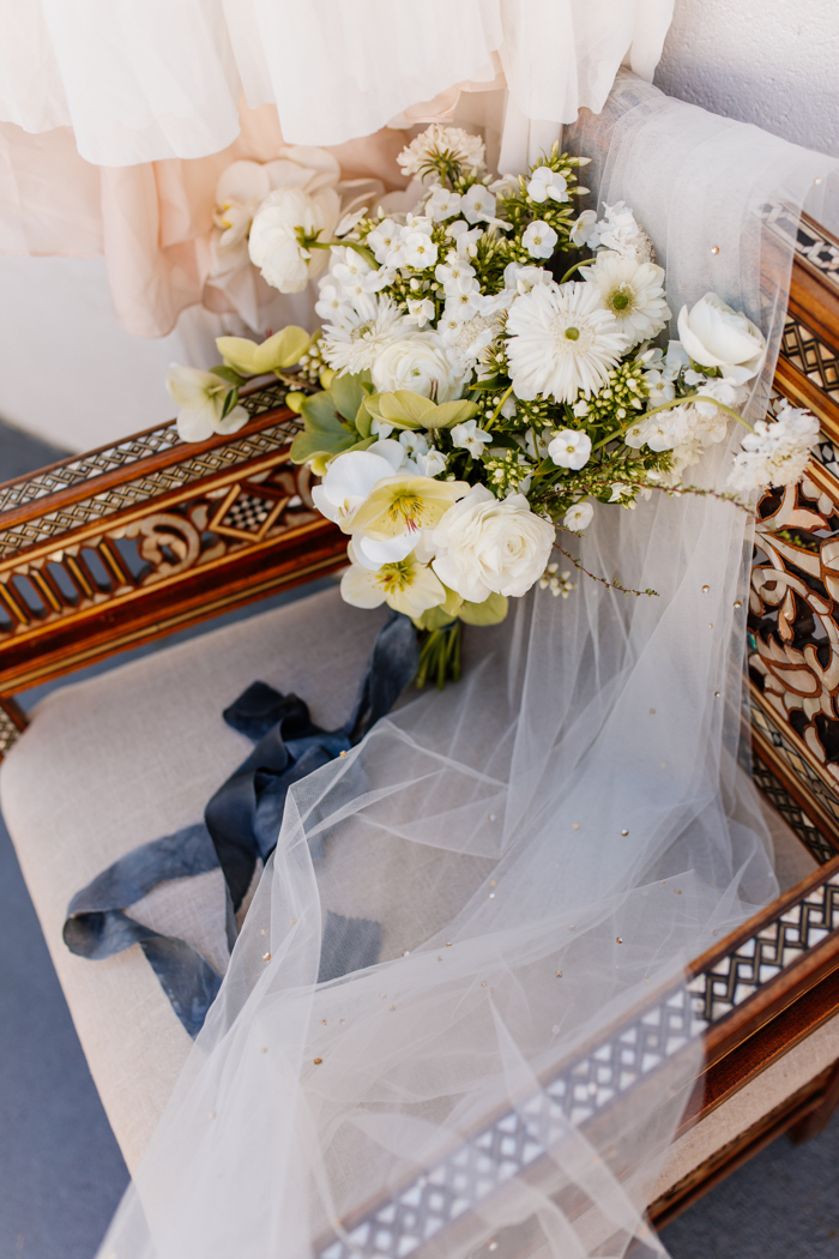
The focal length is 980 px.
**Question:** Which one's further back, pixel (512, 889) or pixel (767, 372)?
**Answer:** Pixel (512, 889).

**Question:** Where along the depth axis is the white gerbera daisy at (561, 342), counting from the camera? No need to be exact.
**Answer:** Approx. 56 cm.

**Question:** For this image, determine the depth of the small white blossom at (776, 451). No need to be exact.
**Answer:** Approx. 52 cm.

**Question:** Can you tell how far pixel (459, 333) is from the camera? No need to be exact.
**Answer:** Approx. 60 cm.

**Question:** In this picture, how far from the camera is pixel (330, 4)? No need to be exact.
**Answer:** Approx. 58 cm.

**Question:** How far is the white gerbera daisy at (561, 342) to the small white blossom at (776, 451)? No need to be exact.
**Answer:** Approx. 13 cm.

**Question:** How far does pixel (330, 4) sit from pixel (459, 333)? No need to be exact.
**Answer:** Approx. 21 cm.

